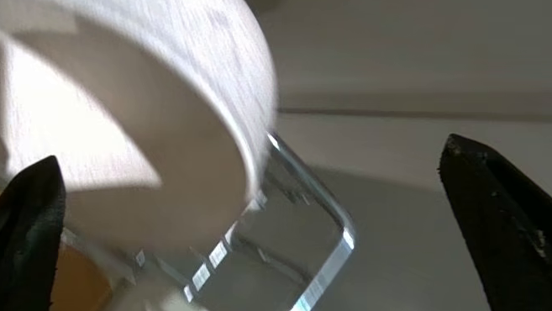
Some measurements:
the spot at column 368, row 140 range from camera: 354 millimetres
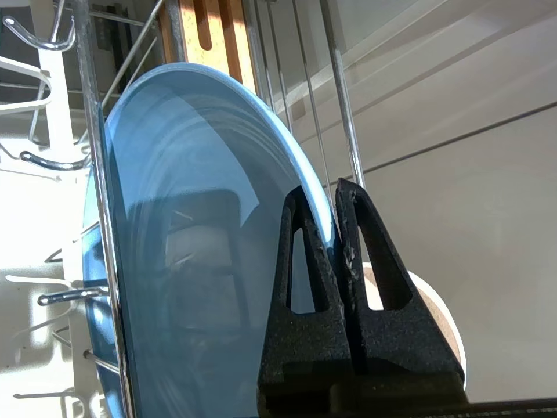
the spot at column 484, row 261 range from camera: 305 millimetres
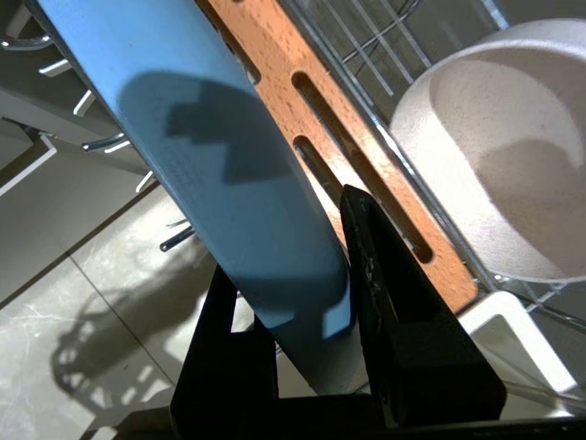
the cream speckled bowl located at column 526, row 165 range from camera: 192 millimetres
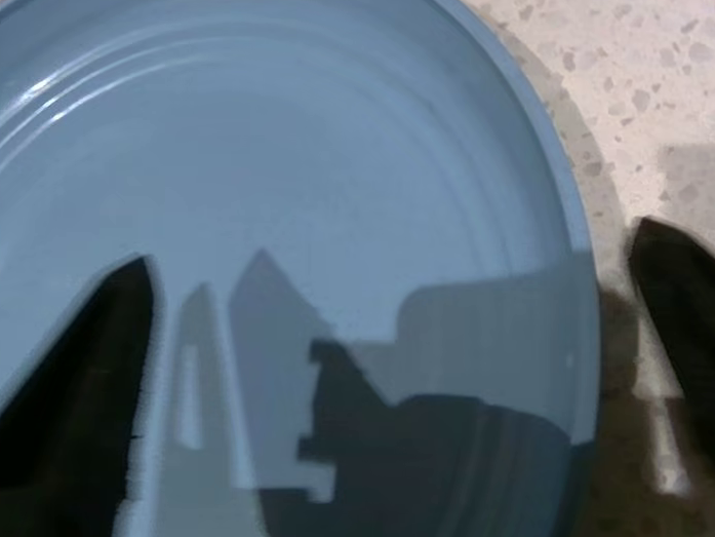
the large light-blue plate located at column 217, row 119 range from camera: 168 millimetres
